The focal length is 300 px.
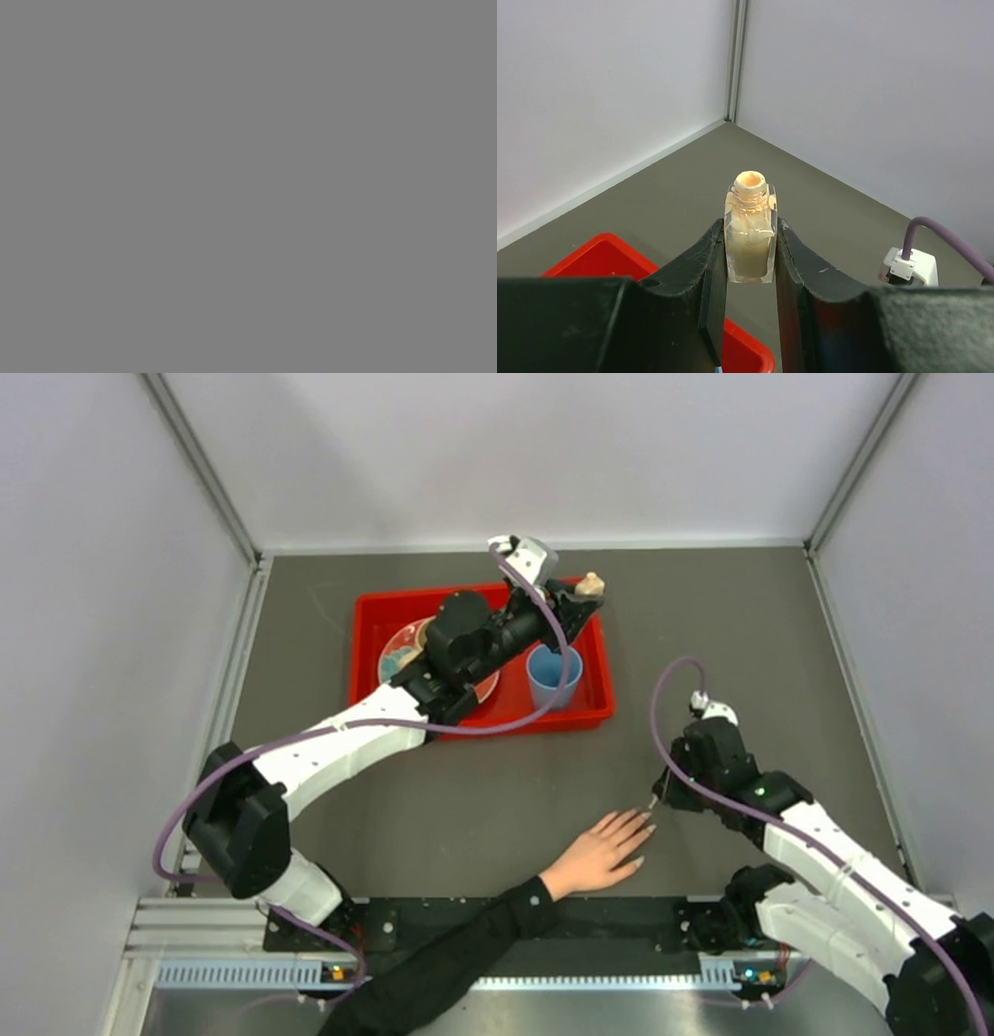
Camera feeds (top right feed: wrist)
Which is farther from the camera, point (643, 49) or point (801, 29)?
point (801, 29)

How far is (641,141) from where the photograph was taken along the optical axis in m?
0.644

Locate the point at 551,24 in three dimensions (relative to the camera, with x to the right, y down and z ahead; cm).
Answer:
(-26.8, -22.0, 40.7)

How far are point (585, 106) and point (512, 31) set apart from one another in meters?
0.141

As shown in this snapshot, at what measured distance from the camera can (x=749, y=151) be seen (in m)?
0.731

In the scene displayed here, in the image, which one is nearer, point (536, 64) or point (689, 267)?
point (689, 267)

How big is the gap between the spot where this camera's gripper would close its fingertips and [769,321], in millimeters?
345

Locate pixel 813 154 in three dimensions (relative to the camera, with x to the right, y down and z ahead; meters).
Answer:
(0.158, -0.081, 0.750)

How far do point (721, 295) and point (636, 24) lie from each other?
0.538 m

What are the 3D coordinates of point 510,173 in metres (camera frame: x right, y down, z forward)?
(-0.364, -0.020, 0.457)

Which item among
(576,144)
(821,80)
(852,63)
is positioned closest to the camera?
(576,144)

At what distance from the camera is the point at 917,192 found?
0.637 meters

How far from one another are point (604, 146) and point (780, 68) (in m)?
0.413

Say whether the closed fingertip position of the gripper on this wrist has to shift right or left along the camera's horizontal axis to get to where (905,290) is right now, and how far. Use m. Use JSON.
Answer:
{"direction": "right", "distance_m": 0.017}

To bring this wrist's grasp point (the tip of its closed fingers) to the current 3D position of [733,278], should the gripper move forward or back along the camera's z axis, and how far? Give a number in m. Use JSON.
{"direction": "back", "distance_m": 0.023}

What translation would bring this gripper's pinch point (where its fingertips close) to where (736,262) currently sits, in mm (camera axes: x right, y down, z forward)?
(-6, 10, -30)

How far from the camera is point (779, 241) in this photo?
0.371ft

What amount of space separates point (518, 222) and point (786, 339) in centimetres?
57.2

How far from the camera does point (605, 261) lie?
0.428 metres

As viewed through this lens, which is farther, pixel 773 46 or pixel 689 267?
pixel 773 46

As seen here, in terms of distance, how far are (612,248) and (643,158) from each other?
29.3 centimetres

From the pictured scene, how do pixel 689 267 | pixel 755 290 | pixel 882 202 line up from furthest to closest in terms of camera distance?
pixel 882 202, pixel 755 290, pixel 689 267

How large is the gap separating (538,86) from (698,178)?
0.316 metres

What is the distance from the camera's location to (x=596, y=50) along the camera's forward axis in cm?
47.2

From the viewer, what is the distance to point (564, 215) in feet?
1.746

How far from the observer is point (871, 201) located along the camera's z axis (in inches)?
25.90

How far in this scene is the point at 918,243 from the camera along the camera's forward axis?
0.587 metres
